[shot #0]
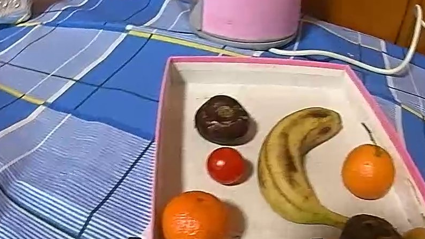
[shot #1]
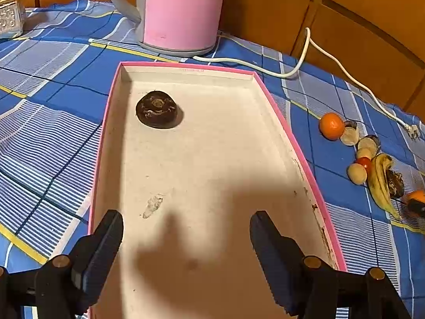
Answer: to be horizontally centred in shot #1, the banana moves left.
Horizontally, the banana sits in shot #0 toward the right.
